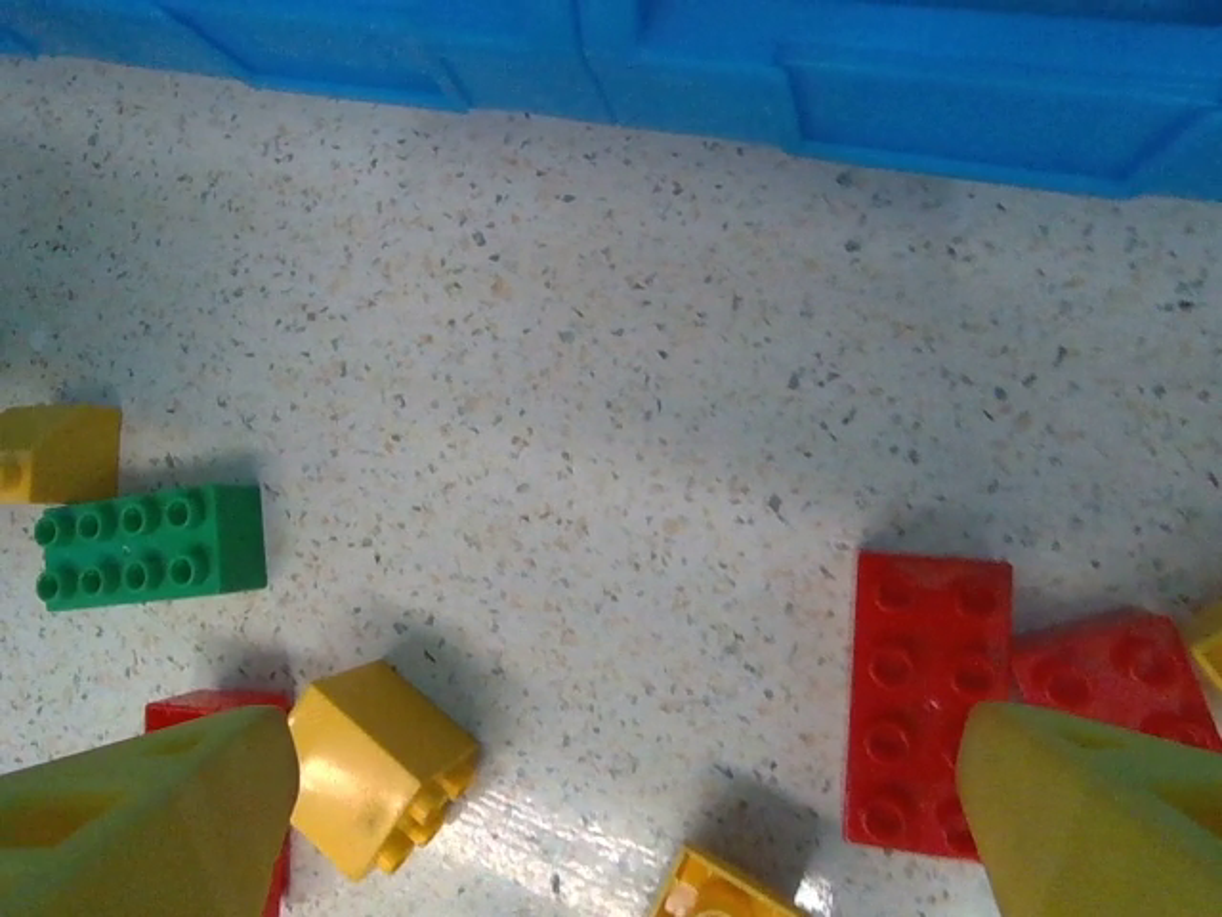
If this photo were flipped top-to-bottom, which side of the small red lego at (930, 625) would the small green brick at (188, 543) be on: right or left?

left

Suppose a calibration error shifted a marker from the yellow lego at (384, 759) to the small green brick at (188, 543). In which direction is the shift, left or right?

left

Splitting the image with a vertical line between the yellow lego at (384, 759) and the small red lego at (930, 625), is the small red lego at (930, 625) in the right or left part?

right

